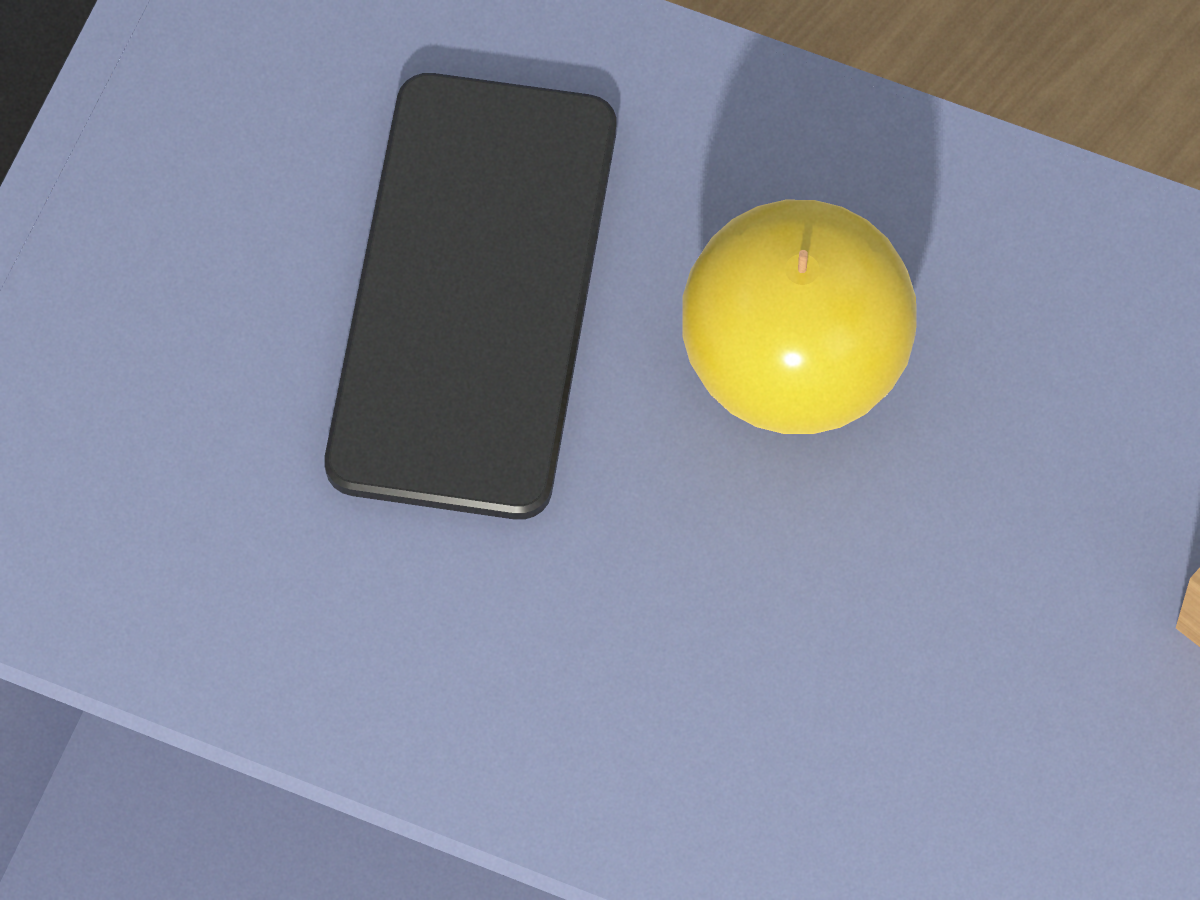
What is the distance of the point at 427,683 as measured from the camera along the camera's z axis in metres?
1.318

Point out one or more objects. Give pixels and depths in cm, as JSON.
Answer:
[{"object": "phone", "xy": [472, 297], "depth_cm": 135.9}]

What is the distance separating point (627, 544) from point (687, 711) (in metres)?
0.056

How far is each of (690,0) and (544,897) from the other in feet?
2.098

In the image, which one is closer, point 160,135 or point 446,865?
point 160,135

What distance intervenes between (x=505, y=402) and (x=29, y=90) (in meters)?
0.955

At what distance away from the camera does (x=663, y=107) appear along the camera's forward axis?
1.394 metres

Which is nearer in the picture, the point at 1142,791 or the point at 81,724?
the point at 1142,791

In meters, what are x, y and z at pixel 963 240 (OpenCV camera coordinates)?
(0.111, -0.064, 1.374)

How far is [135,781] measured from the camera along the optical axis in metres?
1.632

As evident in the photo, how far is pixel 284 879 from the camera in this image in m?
1.616

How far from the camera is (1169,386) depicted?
4.442 feet

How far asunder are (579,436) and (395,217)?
9.0 cm

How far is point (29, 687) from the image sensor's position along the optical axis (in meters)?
1.333

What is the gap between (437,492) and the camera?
1.333 meters

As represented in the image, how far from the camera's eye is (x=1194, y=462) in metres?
1.344

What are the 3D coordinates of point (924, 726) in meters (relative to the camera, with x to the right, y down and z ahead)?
(0.094, 0.080, 1.311)
